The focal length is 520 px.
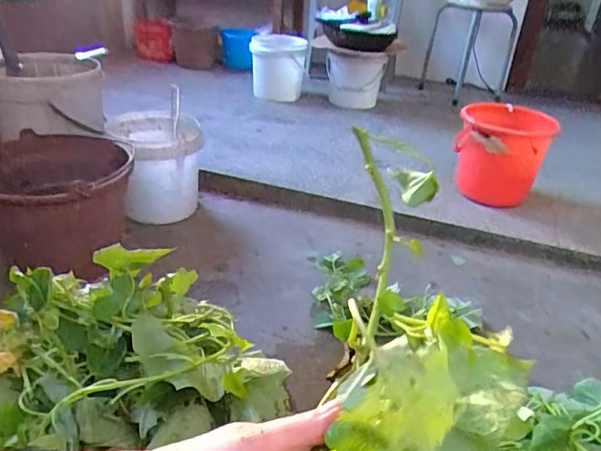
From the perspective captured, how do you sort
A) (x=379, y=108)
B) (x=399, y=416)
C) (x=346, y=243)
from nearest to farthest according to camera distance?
(x=399, y=416) → (x=346, y=243) → (x=379, y=108)

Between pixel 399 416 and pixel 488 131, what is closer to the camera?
pixel 399 416

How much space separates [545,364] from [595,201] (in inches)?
35.44

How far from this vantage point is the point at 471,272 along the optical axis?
1367 millimetres

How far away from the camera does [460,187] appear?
1.614 meters

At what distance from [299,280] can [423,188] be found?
93.8cm

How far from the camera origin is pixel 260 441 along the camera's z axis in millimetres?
273

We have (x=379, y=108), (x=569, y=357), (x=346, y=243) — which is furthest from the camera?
(x=379, y=108)

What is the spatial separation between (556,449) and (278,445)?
0.629 metres

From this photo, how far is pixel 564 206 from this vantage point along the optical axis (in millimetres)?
1659

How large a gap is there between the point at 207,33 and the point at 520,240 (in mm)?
1598

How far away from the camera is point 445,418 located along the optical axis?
10.17 inches

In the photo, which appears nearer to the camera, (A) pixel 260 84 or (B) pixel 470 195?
(B) pixel 470 195

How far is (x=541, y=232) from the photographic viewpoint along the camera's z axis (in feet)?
4.900

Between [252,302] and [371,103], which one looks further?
[371,103]

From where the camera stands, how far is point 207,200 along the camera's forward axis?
1501 mm

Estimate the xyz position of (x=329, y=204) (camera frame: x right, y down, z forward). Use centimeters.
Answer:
(8.9, -6.4, 159.8)

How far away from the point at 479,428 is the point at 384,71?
2.423m

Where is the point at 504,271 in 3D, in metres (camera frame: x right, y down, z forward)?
(0.534, 0.122, 1.370)

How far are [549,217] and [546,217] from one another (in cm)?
1.1

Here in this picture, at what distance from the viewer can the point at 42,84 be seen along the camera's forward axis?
1197mm

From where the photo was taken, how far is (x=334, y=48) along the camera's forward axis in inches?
99.53

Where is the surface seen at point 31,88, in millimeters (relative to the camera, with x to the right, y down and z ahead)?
(-609, -310, 1182)
